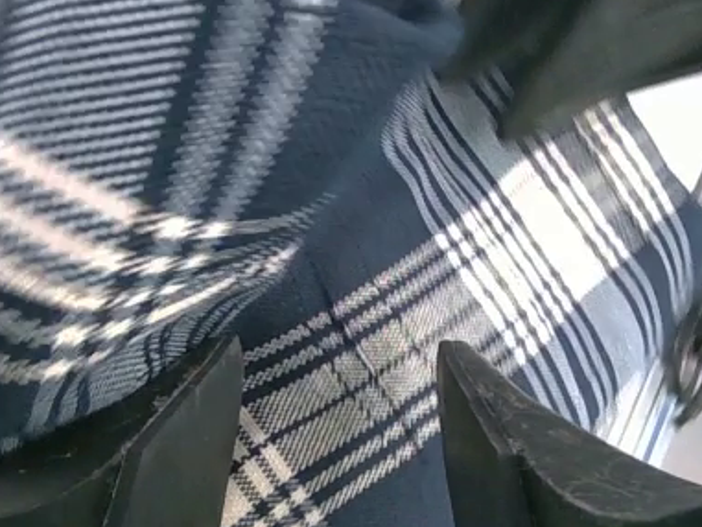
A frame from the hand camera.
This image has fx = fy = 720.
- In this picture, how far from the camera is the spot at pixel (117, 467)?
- Approximately 8.3 cm.
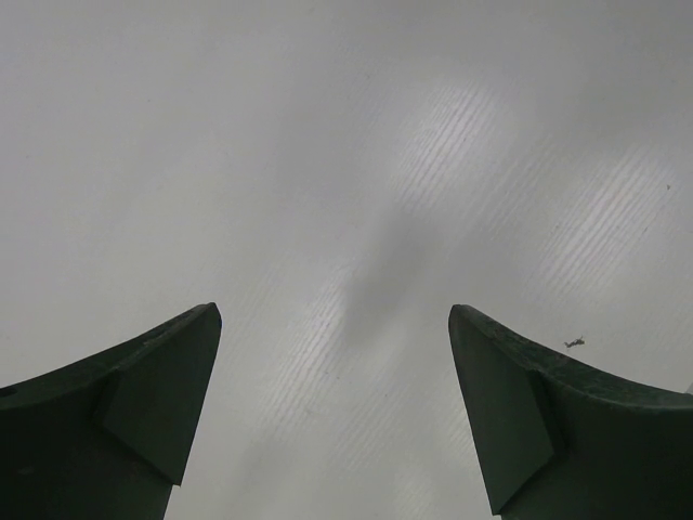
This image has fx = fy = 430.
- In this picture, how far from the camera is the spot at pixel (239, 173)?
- Approximately 30.6 cm.
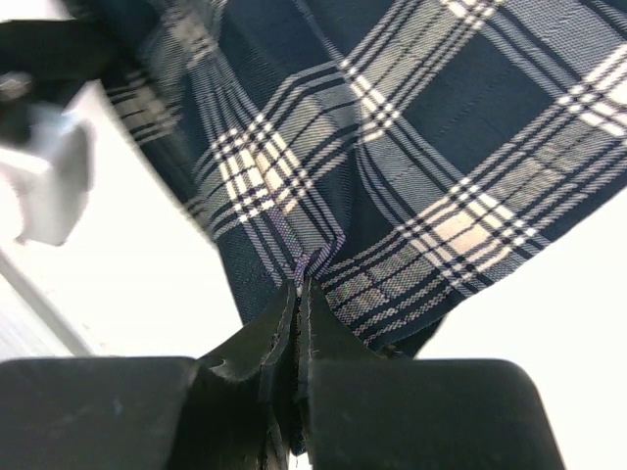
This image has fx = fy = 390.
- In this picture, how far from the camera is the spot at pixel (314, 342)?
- Approximately 8.6 cm.
